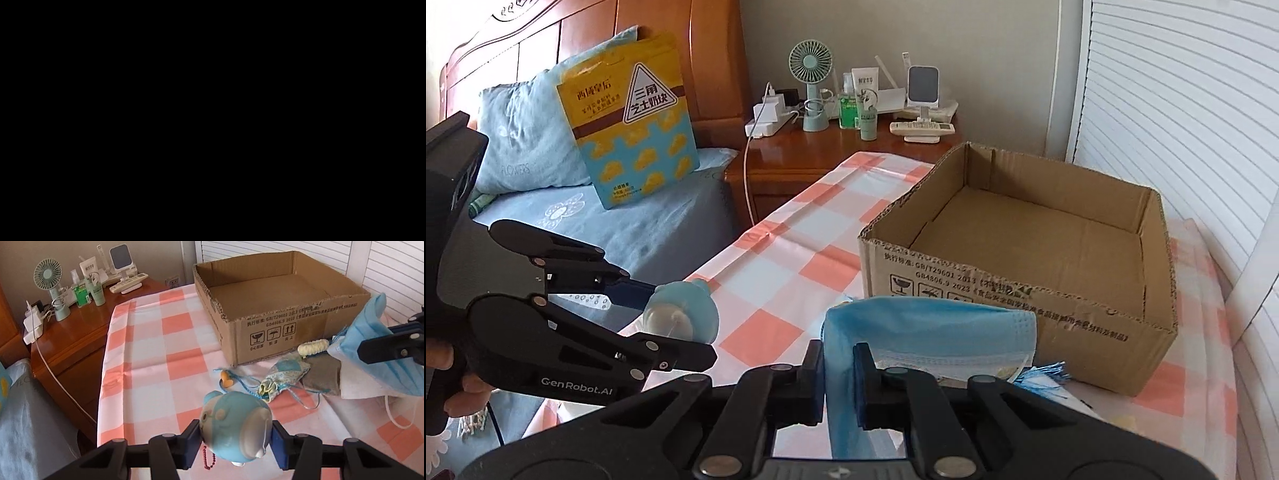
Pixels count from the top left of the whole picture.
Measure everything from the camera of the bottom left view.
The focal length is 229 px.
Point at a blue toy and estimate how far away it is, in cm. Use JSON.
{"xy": [236, 429], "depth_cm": 12.2}
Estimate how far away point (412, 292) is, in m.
0.40
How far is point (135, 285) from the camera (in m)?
0.66
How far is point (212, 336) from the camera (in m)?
0.37
